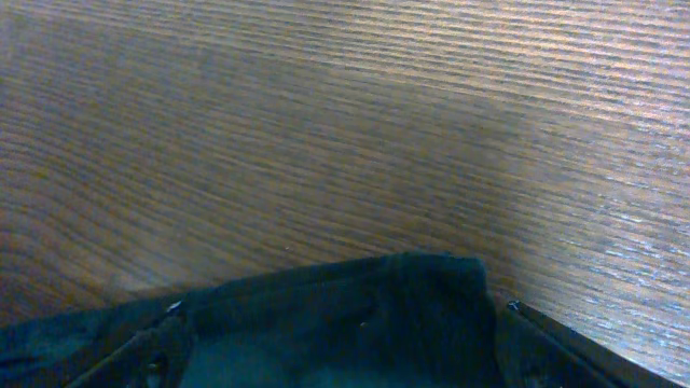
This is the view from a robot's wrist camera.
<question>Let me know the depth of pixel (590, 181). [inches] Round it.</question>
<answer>4 in</answer>
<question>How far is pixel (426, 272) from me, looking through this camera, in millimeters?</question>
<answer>103 mm</answer>
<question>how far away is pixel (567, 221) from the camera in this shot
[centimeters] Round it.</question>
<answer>10 cm</answer>
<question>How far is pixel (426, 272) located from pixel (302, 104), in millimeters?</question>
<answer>69 mm</answer>
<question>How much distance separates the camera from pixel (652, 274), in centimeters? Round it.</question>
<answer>9 cm</answer>
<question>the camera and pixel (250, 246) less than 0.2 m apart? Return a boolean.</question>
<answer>true</answer>
